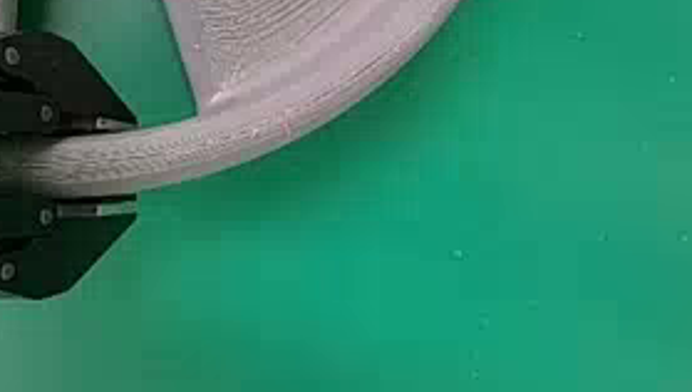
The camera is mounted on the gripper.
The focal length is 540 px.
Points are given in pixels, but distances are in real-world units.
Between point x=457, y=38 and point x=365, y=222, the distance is 8 cm.
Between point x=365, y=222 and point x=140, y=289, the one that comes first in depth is point x=140, y=289.
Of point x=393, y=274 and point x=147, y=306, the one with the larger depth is point x=393, y=274.
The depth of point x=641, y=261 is 28 cm.
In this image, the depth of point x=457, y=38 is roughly 22 cm.
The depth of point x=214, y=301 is 19 cm.
